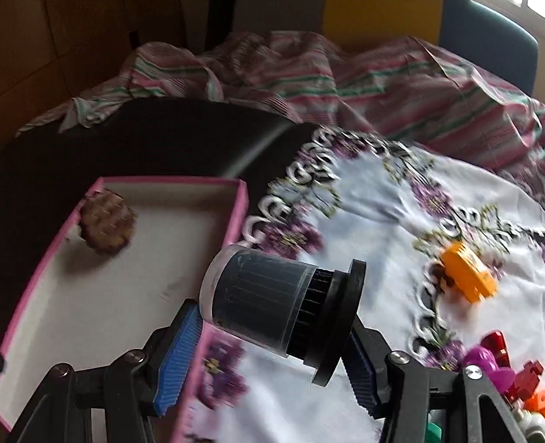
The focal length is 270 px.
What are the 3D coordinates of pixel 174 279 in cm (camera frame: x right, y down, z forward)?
(-8.6, 5.1, 22.3)

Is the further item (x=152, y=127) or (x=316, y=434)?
(x=152, y=127)

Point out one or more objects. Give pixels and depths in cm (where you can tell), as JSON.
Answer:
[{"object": "tablecloth", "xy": [492, 320]}, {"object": "pink tray", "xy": [235, 223], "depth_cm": 24.0}, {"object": "brown brush", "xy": [108, 225], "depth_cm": 22.1}, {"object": "dark canister", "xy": [272, 302], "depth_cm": 9.8}]

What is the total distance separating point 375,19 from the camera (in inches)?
24.90

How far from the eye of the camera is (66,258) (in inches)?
9.14

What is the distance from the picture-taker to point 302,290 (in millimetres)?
98

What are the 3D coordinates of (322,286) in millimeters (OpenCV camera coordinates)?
(19, 25, 100)

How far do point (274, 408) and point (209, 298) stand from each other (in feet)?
0.37

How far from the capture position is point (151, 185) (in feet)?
0.92

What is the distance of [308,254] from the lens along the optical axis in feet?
0.81

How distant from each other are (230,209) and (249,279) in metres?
0.17

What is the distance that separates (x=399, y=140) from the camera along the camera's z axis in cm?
51.2

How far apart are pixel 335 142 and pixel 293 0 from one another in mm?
741

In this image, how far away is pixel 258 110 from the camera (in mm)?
472

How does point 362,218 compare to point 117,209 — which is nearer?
point 117,209

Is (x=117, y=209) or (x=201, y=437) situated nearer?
(x=201, y=437)

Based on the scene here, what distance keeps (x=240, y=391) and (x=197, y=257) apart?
0.12 meters

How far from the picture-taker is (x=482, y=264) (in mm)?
207
